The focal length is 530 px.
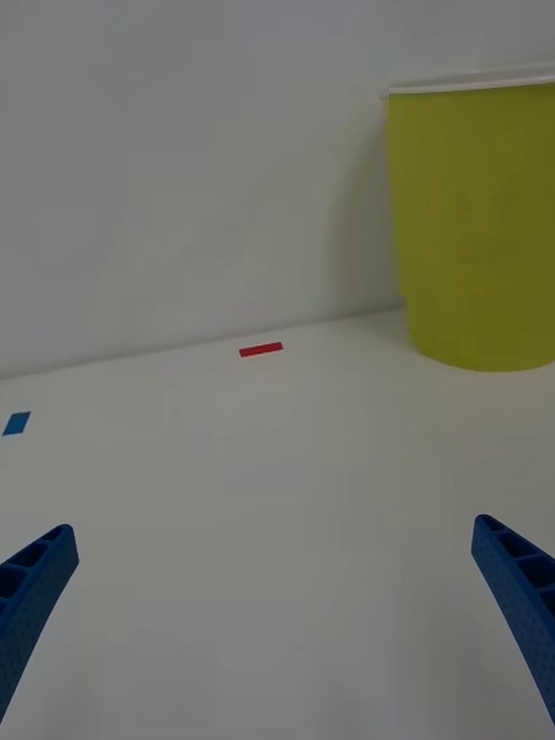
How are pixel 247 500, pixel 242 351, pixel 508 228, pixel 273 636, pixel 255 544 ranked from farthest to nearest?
pixel 242 351 > pixel 508 228 > pixel 247 500 > pixel 255 544 > pixel 273 636

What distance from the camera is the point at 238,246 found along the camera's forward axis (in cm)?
55.4

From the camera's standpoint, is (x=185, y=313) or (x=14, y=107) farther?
(x=185, y=313)

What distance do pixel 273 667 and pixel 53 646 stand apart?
0.398ft

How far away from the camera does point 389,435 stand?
16.00 inches

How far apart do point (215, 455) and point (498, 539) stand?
0.986 feet

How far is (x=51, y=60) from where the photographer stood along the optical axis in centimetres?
45.5

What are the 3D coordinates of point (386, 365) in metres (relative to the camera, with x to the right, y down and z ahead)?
(0.104, -0.004, 0.503)

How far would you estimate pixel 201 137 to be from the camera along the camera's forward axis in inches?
19.67

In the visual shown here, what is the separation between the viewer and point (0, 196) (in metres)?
0.500

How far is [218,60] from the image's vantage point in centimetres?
47.3

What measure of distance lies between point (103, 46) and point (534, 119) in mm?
351

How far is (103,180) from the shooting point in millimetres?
505

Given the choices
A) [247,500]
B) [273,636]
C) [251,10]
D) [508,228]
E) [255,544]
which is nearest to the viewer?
[273,636]

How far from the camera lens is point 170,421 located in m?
0.463

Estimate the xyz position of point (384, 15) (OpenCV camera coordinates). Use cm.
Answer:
(9.6, -31.8, 48.0)

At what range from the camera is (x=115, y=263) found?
54.5 cm

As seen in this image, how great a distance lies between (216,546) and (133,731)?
4.46 inches

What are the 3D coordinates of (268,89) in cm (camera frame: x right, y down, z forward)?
(-0.9, -25.6, 49.0)

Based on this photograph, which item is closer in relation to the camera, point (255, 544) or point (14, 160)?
point (255, 544)

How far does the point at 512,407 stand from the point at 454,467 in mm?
92

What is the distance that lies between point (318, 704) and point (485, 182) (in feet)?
1.154

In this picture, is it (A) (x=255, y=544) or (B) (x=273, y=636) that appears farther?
(A) (x=255, y=544)
